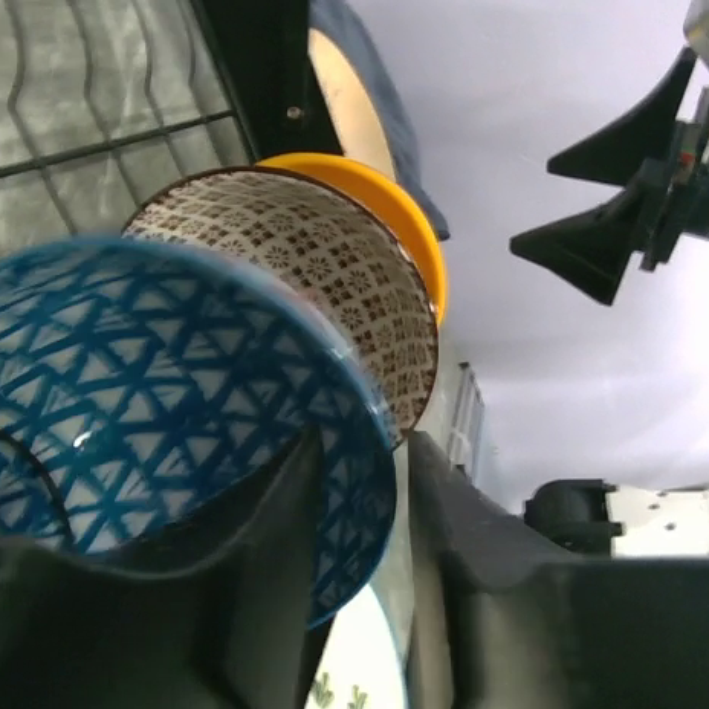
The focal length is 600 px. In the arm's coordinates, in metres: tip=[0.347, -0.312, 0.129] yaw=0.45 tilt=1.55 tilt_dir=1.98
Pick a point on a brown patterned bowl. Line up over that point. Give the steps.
Brown patterned bowl: at (278, 220)
Where the gripper would land: (187, 479)
Gap right in the image ~ -0.008 m, after correcting for the viewing angle (in raw pixels, the point is right of the landing spot)
Gap up in the image ~ 0.092 m
Image right, in the arm's axes = (cos(yaw), sin(yaw)) = (cos(0.45), sin(0.45)) = (0.900, 0.435)
Image up, in the arm's axes = (-sin(yaw), cos(yaw)) = (-0.435, 0.900)
Move = gap right * image right + gap up * image up = -0.008 * (0.900, 0.435) + 0.092 * (-0.435, 0.900) = (-0.047, 0.079) m
Goal = tip + move = (0.347, -0.312) + (-0.047, 0.079) = (0.300, -0.233) m
Length of the move = sqrt((-0.047)**2 + 0.079**2) = 0.092 m
Already lined up (within 0.02 m)? 0.092 >= 0.02, so no
